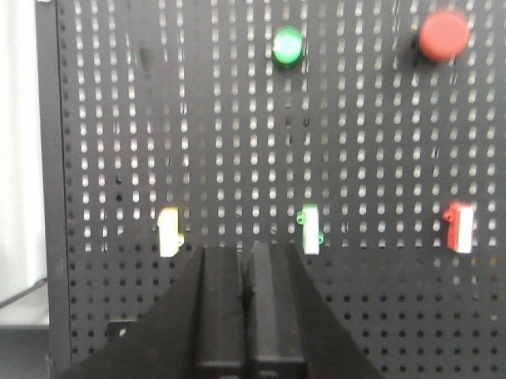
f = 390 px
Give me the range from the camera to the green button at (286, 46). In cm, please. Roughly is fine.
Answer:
33 cm
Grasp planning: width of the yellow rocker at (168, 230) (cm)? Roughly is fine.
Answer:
2 cm
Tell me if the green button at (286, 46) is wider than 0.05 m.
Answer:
No
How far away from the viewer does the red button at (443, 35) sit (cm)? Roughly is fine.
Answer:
32 cm
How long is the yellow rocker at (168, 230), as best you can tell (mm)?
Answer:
44 mm
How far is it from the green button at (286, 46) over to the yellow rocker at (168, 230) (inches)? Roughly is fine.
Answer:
7 in
